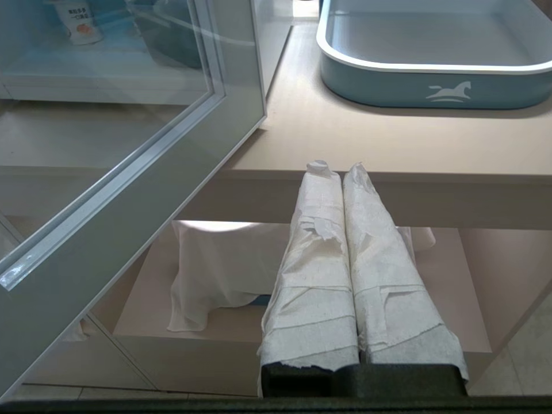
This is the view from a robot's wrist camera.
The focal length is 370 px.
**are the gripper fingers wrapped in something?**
Yes, both are covered in off-white tape or fabric wrapping.

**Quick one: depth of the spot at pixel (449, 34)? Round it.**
about 64 centimeters

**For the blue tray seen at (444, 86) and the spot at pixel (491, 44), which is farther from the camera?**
the spot at pixel (491, 44)

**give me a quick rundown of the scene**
The wrapped gripper fingers point toward a pale cabinet with a glass-paned door open on the left. A blue-grey tub sits on the top surface, and a white cloth is draped over something on the lower level. A white container is visible through the glass at the upper left.

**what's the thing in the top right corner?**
It's a blue-grey open tray or tub with a pale rim and a white animal logo on its front.

